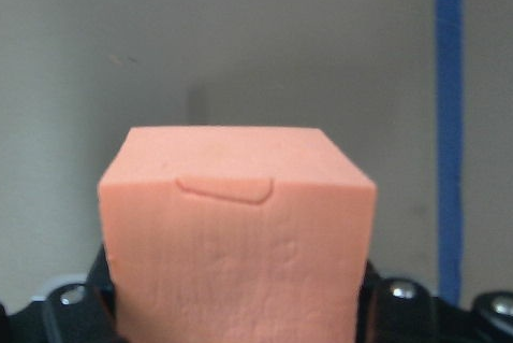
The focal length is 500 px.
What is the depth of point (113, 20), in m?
0.185
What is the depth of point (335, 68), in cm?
18.0
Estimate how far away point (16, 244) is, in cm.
20.8
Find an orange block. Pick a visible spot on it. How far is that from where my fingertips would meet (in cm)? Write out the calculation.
Where the fingertips would meet: at (225, 244), depth ≈ 15.9 cm
Orange block: at (236, 226), depth ≈ 11.1 cm
Forward = object depth − fingertip depth = 11.1 − 15.9 = -4.8 cm
Right of the fingertips ≈ -0.1 cm
Down from the fingertips ≈ -1.6 cm
Total distance = √(forward² + right² + down²) = √((-4.8)² + (-0.1)² + (-1.6)²) = 5.1 cm
